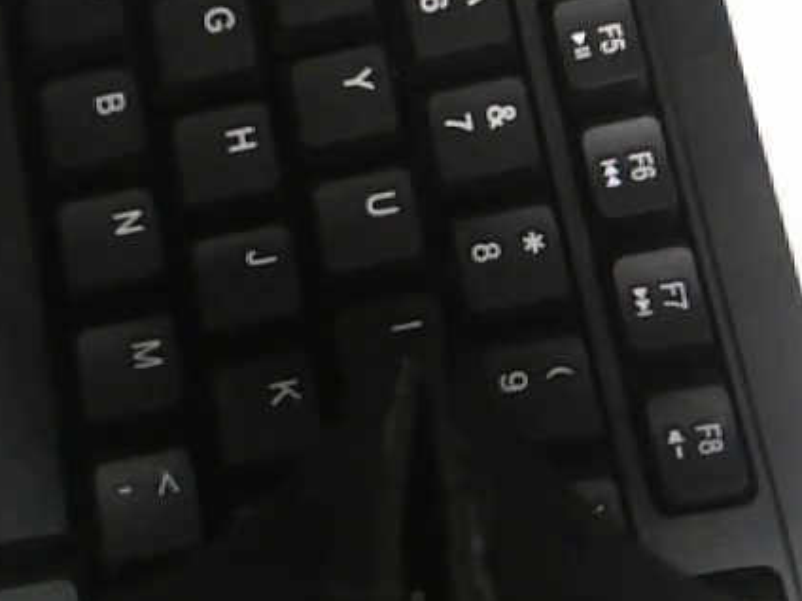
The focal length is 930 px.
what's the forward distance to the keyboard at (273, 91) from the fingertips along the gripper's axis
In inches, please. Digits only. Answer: 1.4
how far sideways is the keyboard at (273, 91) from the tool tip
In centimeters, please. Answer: 2.2 to the left
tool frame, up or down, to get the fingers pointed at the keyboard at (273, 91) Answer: up
